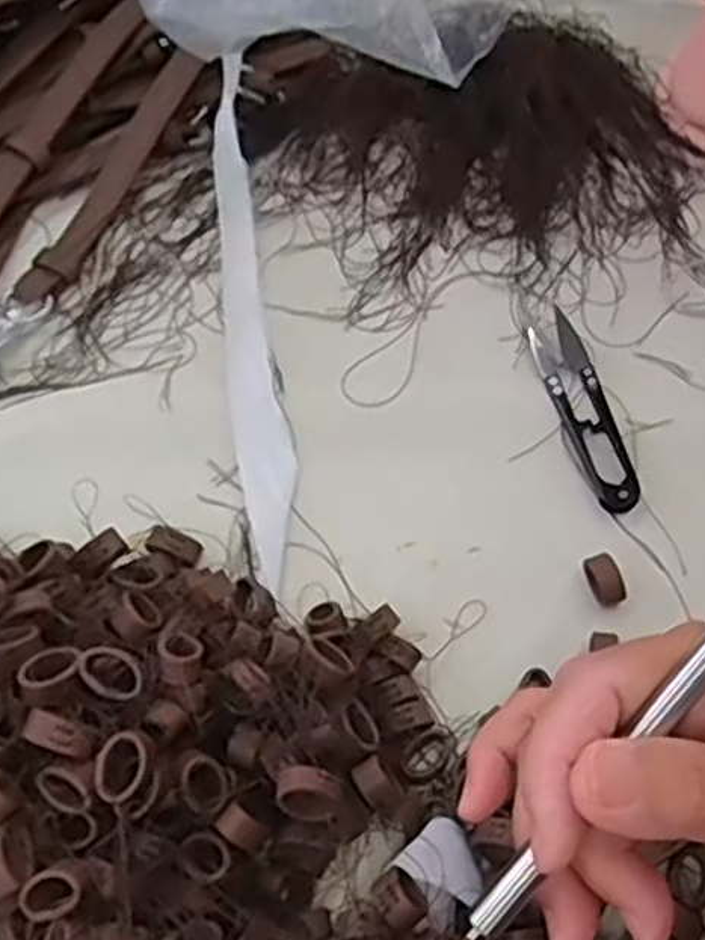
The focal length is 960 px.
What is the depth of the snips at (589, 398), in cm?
41.8
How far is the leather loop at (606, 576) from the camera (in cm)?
37.7
